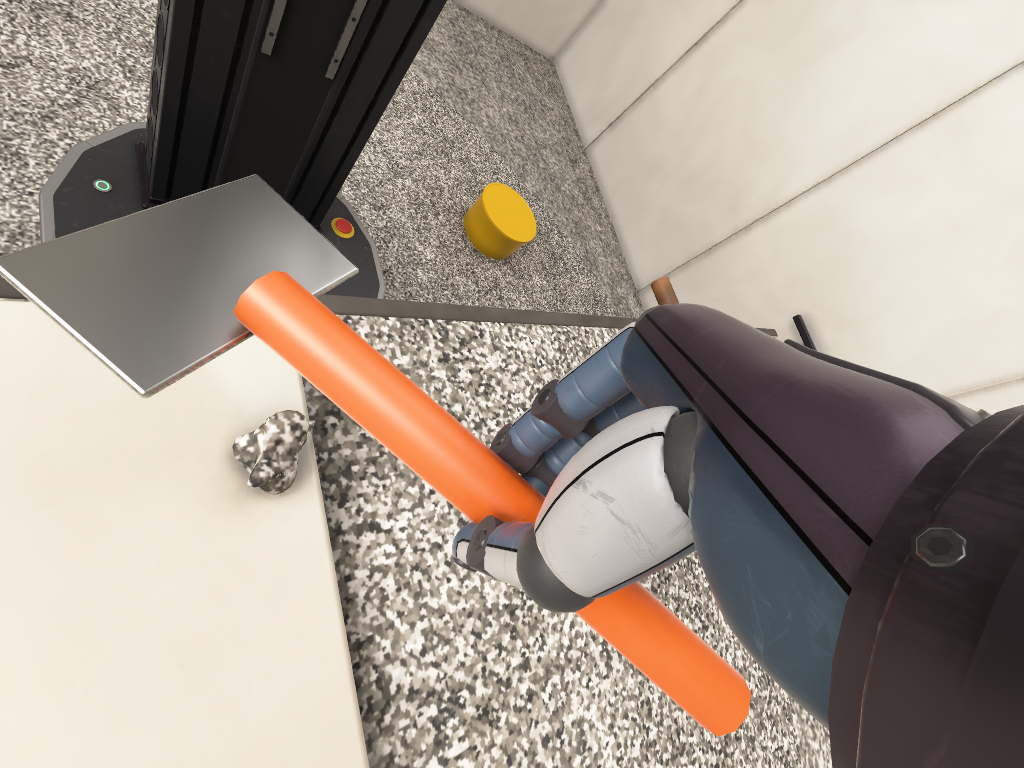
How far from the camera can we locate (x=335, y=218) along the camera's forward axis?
96.2cm

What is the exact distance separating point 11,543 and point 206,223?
0.13 metres

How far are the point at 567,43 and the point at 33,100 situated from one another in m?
2.27

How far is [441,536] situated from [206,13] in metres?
0.63

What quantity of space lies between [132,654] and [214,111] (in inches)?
27.75

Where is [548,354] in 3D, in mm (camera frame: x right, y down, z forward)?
(31, -25, 399)

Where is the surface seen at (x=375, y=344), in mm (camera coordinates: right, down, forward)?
(-86, -25, 296)

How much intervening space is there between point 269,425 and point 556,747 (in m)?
0.25

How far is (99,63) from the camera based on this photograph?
101.9cm

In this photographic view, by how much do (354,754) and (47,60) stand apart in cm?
141.8

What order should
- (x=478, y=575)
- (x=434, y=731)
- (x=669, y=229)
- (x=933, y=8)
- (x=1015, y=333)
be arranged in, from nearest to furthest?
(x=434, y=731) → (x=478, y=575) → (x=1015, y=333) → (x=933, y=8) → (x=669, y=229)

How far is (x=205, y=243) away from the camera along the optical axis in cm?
14.6

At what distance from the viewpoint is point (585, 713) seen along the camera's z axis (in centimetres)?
29.9

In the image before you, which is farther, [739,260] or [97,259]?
[739,260]

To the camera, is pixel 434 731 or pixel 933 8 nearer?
pixel 434 731

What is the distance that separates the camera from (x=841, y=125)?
1579mm

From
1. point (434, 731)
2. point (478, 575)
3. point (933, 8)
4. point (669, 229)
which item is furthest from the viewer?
point (669, 229)

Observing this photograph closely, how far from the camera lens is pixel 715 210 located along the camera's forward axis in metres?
1.90

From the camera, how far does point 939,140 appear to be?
1.40 meters

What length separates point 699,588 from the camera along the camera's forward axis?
1.369ft

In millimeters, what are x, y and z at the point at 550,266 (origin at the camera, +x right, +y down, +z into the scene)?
(149, -455, 1818)

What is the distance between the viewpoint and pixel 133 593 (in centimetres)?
17.3

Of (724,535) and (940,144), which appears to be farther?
(940,144)
